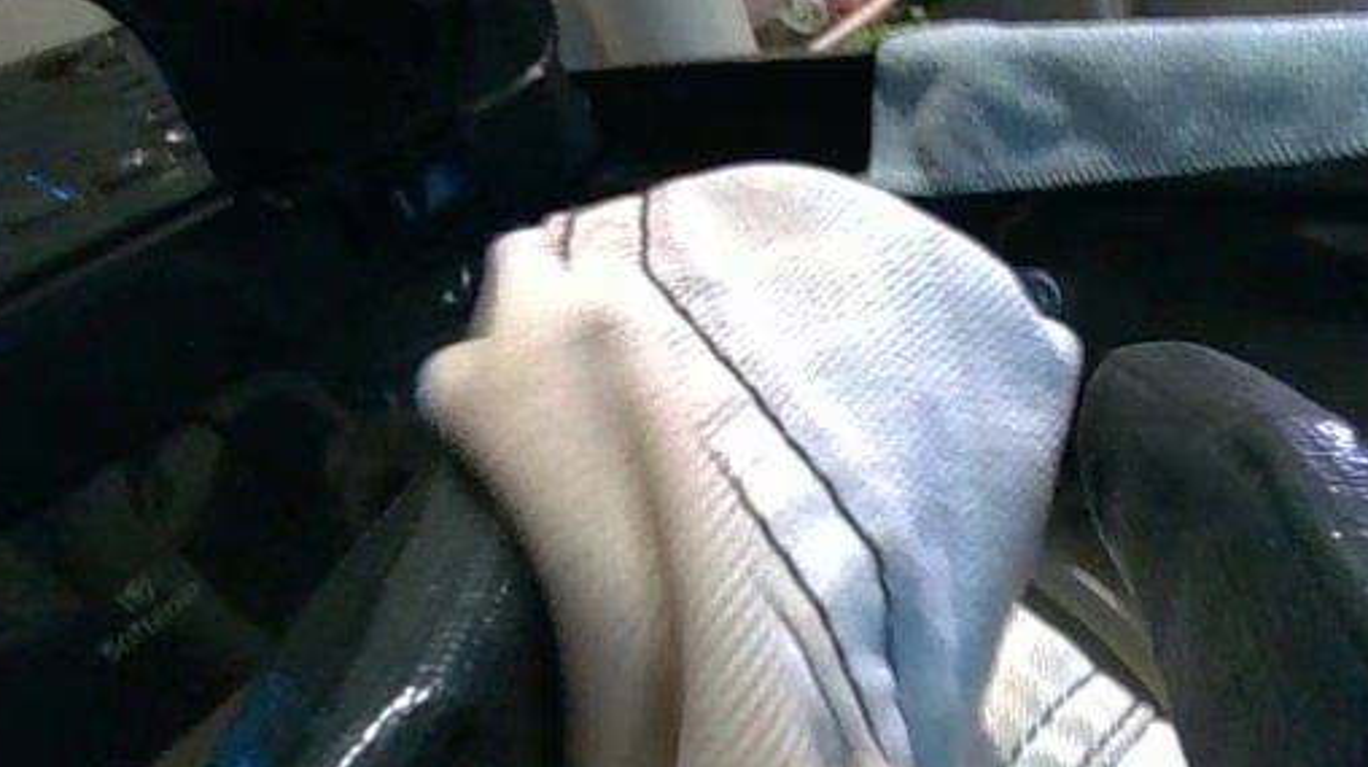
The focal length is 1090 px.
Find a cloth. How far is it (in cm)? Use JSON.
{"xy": [981, 108], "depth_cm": 27.7}
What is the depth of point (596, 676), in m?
0.067
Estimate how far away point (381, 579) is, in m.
0.064
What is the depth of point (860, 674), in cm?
7.3
